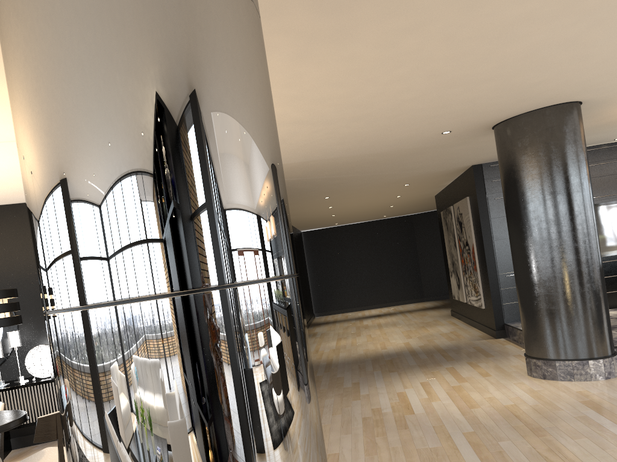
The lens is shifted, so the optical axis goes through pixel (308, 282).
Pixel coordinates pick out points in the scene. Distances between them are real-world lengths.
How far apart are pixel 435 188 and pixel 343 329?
3.88 metres

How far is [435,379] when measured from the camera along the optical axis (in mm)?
6272

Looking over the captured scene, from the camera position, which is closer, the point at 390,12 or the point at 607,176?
the point at 390,12

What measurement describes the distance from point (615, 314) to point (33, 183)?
8268mm

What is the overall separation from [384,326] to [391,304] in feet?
15.4

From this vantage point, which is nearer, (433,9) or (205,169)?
(205,169)

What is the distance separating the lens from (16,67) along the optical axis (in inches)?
38.1

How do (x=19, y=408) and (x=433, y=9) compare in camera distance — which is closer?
(x=433, y=9)

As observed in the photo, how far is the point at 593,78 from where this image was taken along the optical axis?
4.47 metres

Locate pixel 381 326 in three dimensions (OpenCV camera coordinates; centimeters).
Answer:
(164, 101, 1190)

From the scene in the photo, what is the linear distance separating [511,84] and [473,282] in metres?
5.29

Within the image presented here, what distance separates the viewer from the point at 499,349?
7467mm

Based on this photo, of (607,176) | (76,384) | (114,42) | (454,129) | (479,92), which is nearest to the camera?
(114,42)

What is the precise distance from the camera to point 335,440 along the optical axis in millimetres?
4602

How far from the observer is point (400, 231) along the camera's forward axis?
16478 millimetres

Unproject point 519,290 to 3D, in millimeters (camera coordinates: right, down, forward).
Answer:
(2271, 90, 5721)

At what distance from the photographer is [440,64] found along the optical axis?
359 centimetres

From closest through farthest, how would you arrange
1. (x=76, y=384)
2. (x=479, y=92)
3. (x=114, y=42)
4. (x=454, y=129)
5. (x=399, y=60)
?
(x=114, y=42), (x=76, y=384), (x=399, y=60), (x=479, y=92), (x=454, y=129)

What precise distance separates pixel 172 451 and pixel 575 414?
4.30m

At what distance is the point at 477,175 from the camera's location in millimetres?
8235

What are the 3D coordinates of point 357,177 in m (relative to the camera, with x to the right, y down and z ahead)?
(0.71, -1.53, 7.76)

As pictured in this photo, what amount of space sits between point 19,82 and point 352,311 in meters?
15.9

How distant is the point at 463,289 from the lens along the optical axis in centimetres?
1021
